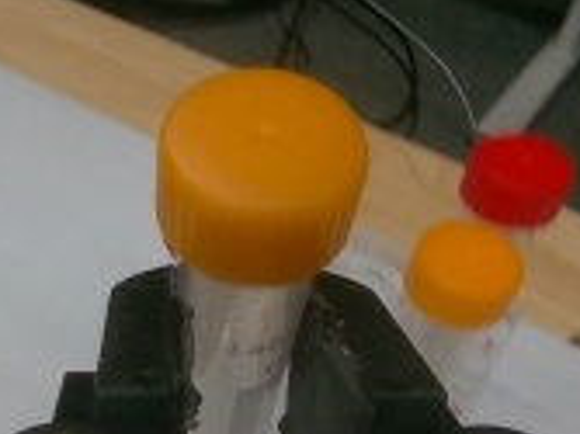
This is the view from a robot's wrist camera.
By my estimate, the spot at (248, 411) is 9.8 cm from the camera.
The spot at (203, 50) appears at a camera distance of 154.6 cm.
The spot at (22, 262) sits 29.1 cm from the camera.
The camera sees the spot at (474, 8) at a depth of 178.1 cm.
The depth of the spot at (564, 244) is 37.2 cm.
The camera sees the spot at (116, 230) at a depth of 31.1 cm.
The spot at (126, 244) is at a depth of 30.6 cm.
The spot at (22, 262) and the spot at (203, 50) sit about 130.5 cm from each other.
